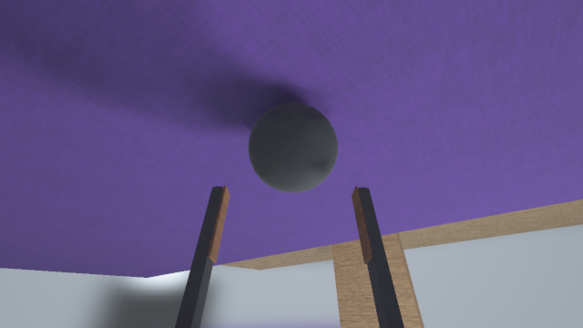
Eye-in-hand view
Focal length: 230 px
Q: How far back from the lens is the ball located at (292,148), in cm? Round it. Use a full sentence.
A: Relative to the camera, the ball located at (292,148) sits at a depth of 12cm.
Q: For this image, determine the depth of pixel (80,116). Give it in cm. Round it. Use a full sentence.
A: Looking through the camera, pixel (80,116) is about 16cm away.
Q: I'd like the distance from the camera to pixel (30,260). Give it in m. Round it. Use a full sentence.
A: The z-distance from the camera to pixel (30,260) is 0.58m.
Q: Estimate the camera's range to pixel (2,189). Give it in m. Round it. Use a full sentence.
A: From the lens, pixel (2,189) is about 0.25m away.
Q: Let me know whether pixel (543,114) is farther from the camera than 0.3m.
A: No.
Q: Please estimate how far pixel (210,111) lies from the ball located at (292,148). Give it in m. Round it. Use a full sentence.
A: The 3D distance between pixel (210,111) and the ball located at (292,148) comes to 0.07m.
